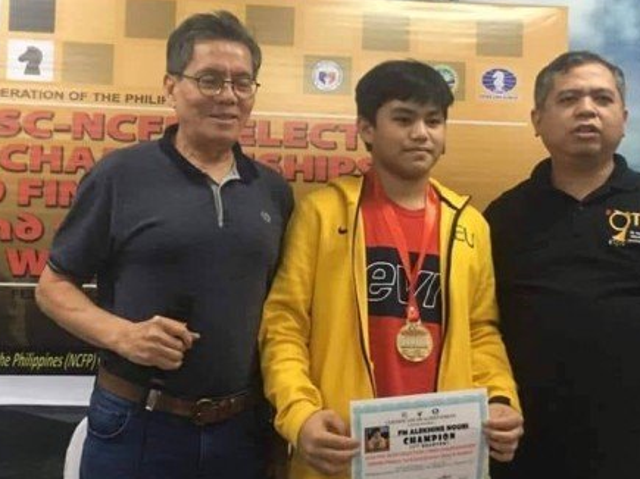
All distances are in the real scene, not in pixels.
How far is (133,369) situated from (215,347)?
0.19 m

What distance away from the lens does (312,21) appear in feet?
9.04

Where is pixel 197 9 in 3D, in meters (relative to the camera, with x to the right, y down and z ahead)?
(-0.47, -0.88, 2.72)

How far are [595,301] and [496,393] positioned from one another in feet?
1.10

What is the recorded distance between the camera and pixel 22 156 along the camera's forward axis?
8.67 feet

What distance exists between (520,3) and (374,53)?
2.21ft

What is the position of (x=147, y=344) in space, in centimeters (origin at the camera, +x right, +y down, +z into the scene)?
(-37, 22, 155)

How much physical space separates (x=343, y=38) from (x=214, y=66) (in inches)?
47.8

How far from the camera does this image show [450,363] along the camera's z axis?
5.52 feet

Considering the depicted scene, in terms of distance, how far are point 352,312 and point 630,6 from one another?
2.23 meters

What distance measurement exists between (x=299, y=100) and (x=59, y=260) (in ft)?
4.39

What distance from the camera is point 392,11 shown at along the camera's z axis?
281cm

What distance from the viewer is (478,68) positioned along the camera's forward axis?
2843 mm

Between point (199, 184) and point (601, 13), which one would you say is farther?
point (601, 13)

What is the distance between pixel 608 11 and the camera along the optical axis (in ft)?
10.2

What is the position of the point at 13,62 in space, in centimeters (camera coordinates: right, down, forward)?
(-113, -65, 261)

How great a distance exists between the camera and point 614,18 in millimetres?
3100

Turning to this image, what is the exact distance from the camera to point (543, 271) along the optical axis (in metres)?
1.87

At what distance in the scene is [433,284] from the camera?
1698mm

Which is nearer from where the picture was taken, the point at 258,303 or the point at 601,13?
the point at 258,303
